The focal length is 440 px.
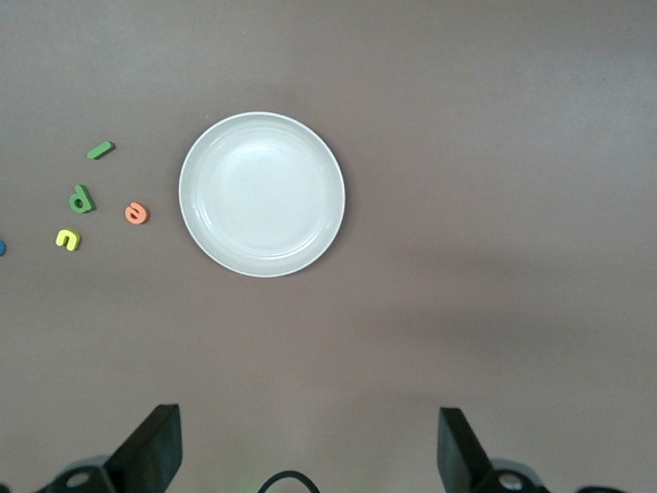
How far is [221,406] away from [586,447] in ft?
1.81

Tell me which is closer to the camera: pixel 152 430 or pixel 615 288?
pixel 152 430

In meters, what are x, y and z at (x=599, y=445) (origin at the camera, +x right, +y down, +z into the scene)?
(0.414, 0.304, 0.641)

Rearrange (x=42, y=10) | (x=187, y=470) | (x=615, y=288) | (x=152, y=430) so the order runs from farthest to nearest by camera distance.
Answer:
(x=187, y=470) > (x=615, y=288) > (x=42, y=10) > (x=152, y=430)

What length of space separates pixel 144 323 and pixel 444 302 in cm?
40.9

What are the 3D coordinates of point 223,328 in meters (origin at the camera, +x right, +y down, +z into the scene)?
(-0.142, 0.111, 0.600)

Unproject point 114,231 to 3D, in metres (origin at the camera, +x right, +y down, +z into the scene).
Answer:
(-0.273, -0.019, 0.568)

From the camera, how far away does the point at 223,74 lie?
52.2 cm

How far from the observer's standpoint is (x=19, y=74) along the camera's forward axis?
1.717ft

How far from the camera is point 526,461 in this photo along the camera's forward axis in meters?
0.65

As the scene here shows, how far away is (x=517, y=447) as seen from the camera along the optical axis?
2.106ft

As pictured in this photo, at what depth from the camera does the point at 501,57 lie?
51.6cm

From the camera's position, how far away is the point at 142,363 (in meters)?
0.61

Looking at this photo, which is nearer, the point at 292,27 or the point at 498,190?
the point at 292,27

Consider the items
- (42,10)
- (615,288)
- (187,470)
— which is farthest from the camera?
(187,470)

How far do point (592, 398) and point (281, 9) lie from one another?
0.67m

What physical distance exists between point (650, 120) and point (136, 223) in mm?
657

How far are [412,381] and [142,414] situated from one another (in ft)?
1.29

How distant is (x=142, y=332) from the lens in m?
0.60

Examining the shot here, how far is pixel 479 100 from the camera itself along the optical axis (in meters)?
0.53

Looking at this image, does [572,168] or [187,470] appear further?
[187,470]

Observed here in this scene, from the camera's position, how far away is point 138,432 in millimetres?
129

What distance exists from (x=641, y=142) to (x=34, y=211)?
0.77 meters
